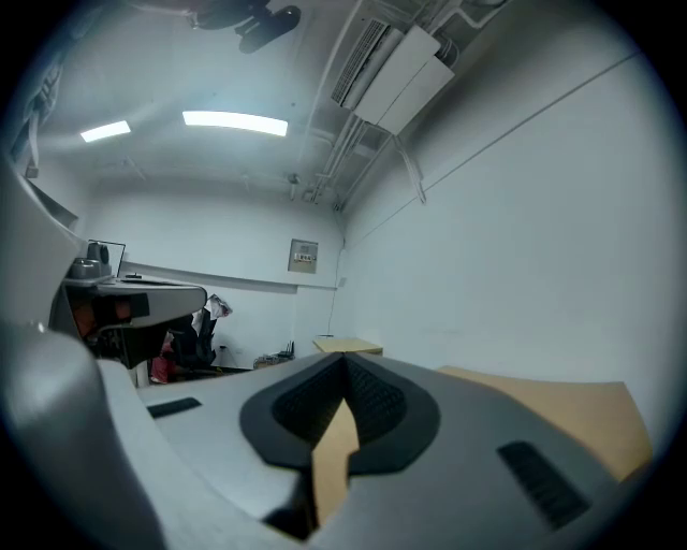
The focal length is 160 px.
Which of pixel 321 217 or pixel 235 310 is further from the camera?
pixel 321 217

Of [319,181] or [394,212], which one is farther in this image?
[319,181]

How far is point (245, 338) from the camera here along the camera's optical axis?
6.483 ft

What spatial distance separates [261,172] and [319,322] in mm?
2422

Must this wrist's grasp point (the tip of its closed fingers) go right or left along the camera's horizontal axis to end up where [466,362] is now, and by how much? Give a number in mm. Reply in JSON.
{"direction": "right", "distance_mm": 711}

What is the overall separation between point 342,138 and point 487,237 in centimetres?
180.1

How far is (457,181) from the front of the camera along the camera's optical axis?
0.901m

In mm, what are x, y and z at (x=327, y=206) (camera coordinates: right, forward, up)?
(-323, 2773, 1211)

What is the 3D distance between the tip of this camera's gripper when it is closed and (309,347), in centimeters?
243.4

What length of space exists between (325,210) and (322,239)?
57.1 cm

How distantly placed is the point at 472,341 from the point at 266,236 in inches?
102.95

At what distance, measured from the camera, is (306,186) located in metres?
2.346

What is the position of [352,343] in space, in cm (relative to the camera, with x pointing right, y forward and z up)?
(7.3, 167.6, -75.0)

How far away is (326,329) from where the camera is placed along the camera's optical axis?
7.877 ft

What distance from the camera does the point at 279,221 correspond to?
2.375 meters

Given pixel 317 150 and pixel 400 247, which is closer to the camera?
pixel 400 247

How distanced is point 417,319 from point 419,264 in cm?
42.7

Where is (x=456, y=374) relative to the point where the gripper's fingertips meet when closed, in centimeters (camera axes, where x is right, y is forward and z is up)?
(59.9, 57.8, -48.4)

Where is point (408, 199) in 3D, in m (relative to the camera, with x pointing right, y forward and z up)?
(0.579, 1.368, 0.694)

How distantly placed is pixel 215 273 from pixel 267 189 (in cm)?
156.7

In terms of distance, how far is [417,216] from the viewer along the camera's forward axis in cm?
126.6

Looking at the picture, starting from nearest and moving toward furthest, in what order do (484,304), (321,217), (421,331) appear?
(484,304) < (421,331) < (321,217)

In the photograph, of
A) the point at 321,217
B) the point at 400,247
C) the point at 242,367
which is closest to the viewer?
the point at 400,247

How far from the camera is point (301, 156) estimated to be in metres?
1.690

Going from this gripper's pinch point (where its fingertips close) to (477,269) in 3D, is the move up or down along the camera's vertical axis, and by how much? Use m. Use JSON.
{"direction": "up", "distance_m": 0.082}

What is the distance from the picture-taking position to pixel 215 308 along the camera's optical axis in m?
1.463

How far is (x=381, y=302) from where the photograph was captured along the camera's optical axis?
1612 millimetres
